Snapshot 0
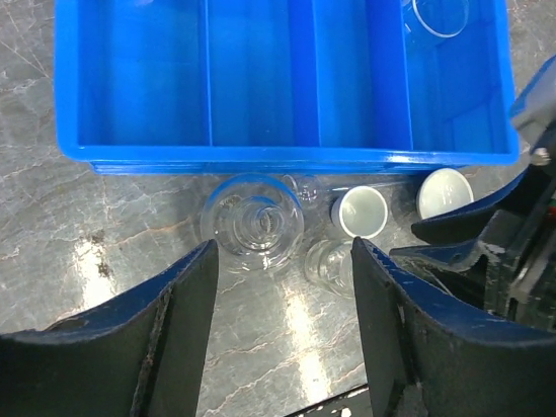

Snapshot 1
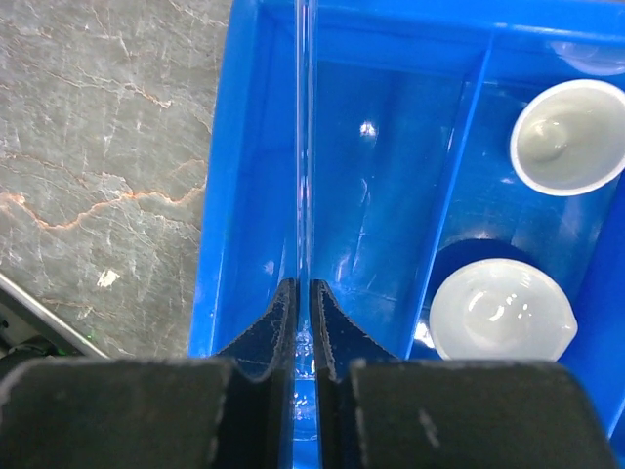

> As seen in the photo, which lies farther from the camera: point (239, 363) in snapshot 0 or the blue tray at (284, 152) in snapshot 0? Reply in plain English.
The more distant is point (239, 363) in snapshot 0.
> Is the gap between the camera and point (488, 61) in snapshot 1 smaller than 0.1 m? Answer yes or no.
No
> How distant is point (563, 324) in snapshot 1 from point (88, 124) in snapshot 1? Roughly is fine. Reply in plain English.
Around 0.30 m, point to point.
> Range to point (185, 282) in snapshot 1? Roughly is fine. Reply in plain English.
Around 0.26 m.
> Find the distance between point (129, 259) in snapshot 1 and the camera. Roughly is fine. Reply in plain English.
Estimated at 0.27 m.
